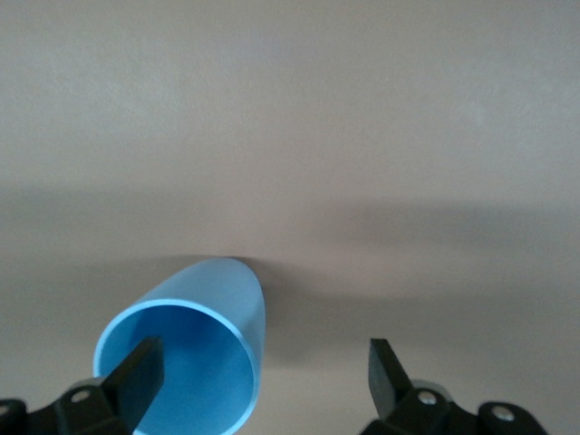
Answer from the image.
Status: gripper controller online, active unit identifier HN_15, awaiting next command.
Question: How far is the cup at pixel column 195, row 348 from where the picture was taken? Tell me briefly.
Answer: About 23.4cm from the camera.

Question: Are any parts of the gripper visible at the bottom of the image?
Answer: Yes, they are visible.

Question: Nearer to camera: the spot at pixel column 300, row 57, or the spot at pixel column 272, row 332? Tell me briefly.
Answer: That would be the spot at pixel column 300, row 57.

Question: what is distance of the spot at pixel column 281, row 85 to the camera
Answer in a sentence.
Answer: The camera is 23.2cm from the spot at pixel column 281, row 85.

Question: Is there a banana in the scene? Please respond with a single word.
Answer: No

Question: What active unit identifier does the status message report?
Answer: HN_15

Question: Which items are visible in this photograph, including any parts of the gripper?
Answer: A light blue cup and two black gripper fingers are visible on a plain grey surface.

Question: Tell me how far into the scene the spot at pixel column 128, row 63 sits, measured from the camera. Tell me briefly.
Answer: It's about 23.3cm away.

